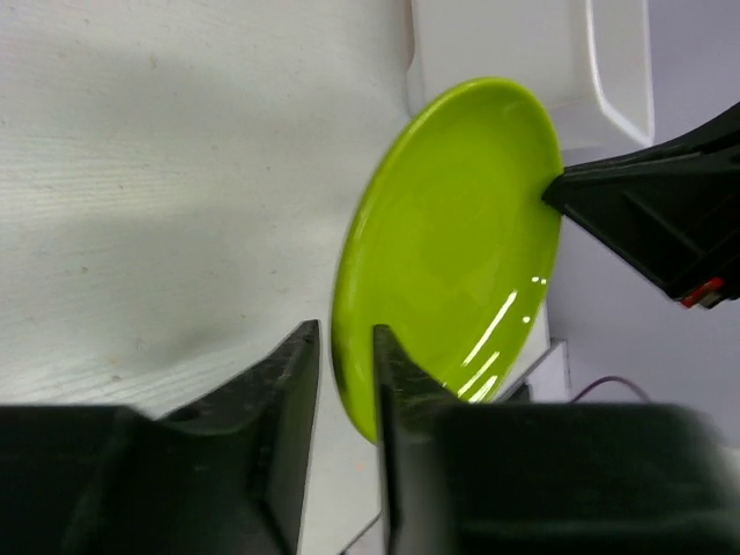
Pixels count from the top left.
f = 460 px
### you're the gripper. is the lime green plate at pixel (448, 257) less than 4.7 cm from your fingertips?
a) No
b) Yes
a

